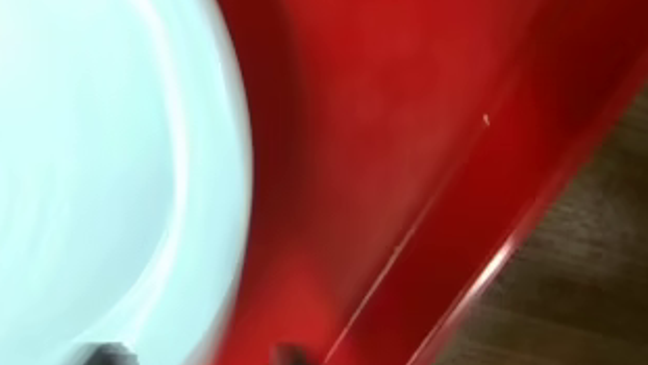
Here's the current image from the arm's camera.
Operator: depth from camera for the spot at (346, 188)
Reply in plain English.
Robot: Looking through the camera, the spot at (346, 188) is about 161 mm away.
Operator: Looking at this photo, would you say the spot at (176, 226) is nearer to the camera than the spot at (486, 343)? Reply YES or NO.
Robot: YES
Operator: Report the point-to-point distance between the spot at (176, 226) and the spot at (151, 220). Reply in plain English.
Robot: Measured point to point, the spot at (176, 226) and the spot at (151, 220) are 6 mm apart.
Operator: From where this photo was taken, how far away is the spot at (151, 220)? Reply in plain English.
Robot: The spot at (151, 220) is at a depth of 156 mm.
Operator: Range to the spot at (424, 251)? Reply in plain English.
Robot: The camera sees the spot at (424, 251) at a depth of 173 mm.
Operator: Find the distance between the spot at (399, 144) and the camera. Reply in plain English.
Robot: Relative to the camera, the spot at (399, 144) sits at a depth of 157 mm.
